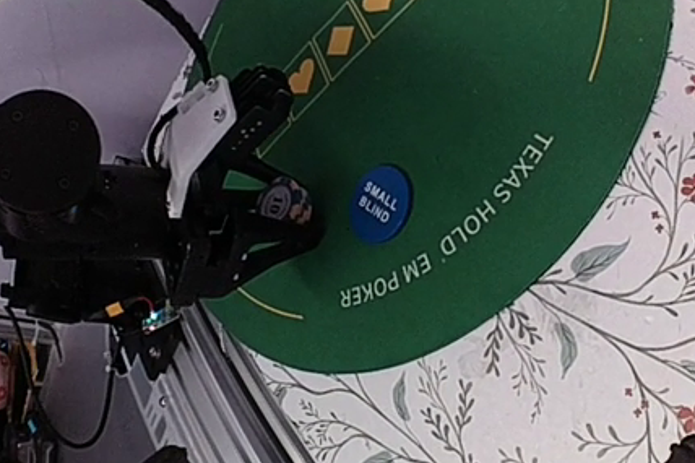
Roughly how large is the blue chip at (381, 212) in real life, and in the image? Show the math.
True size ≈ 4.8 cm
Endpoints: (381, 166), (381, 242)
Apparent size = 242 - 166 = 76 px
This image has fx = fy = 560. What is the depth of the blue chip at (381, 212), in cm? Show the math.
Distance = focal length * true size / apparent size = 560 * 4.8 / 76 = 35.4 cm
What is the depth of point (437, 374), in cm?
29.2
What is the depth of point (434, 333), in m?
0.30
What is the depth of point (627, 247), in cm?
24.6
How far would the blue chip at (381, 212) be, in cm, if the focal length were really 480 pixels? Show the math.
Distance = focal length * true size / apparent size = 480 * 4.8 / 76 = 30.3 cm
